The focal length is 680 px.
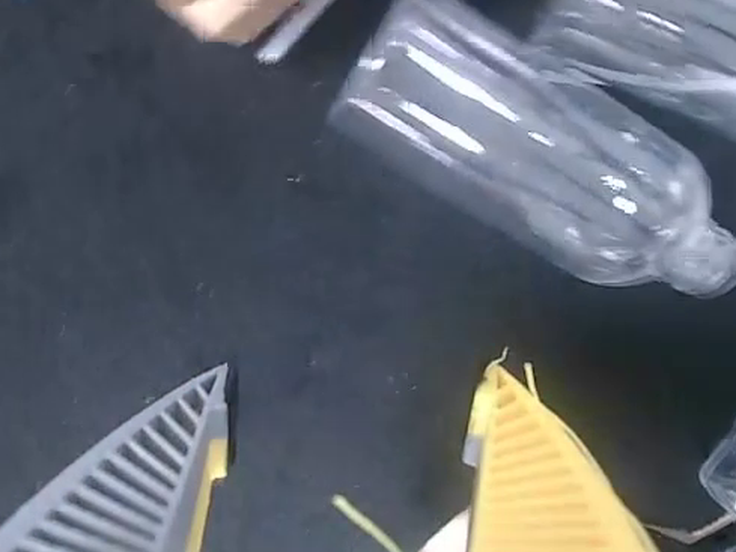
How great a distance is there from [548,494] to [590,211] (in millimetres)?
128

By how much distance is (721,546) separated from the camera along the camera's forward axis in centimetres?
23.8

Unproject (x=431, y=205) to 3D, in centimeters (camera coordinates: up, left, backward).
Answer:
(2.1, -1.9, -20.9)

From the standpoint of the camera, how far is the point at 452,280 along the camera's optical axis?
0.215 m

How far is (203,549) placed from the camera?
0.789 ft

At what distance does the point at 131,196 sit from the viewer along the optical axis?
208 millimetres

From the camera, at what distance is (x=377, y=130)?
0.670 feet

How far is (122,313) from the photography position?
0.218m

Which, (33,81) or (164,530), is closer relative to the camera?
(164,530)

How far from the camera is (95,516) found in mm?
88

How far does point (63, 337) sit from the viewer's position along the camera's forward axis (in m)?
0.220

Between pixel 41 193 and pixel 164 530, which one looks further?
pixel 41 193

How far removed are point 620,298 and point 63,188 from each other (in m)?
0.175

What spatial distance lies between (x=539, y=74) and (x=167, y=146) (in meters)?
0.110

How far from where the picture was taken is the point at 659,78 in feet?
0.643

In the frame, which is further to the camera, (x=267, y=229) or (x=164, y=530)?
(x=267, y=229)

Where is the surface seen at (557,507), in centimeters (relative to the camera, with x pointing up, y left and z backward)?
(-3.2, -2.6, -9.8)

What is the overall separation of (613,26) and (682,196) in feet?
0.168

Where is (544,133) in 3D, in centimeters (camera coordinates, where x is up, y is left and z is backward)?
(4.1, -5.0, -20.4)

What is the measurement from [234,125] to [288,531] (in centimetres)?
14.0
